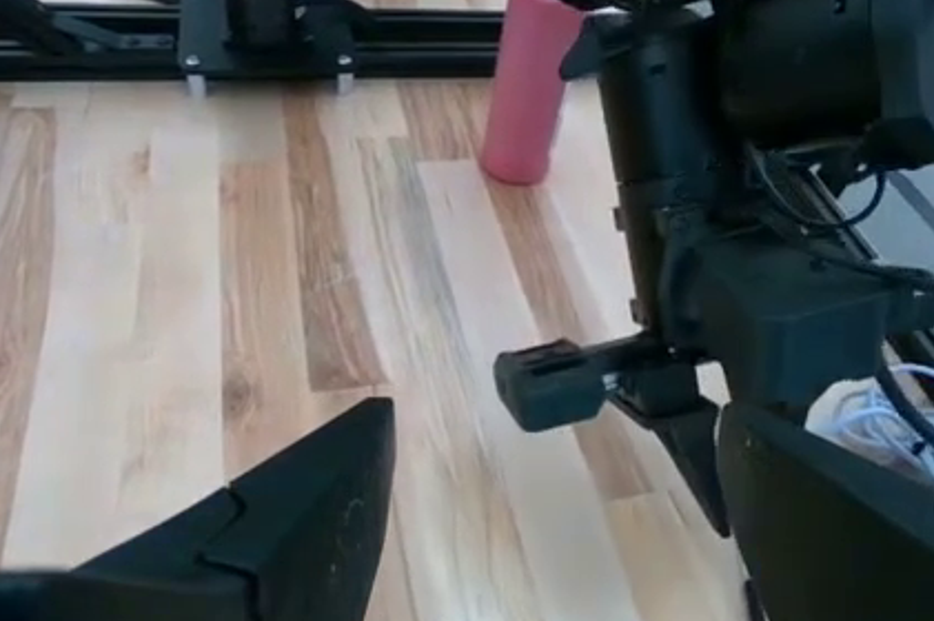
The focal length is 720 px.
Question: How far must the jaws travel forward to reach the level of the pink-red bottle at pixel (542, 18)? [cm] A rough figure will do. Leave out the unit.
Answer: 35

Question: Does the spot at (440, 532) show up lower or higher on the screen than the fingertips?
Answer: lower

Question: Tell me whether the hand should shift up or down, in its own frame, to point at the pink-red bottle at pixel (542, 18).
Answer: up

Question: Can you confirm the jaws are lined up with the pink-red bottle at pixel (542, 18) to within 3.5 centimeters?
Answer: nope

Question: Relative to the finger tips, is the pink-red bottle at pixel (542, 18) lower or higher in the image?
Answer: higher

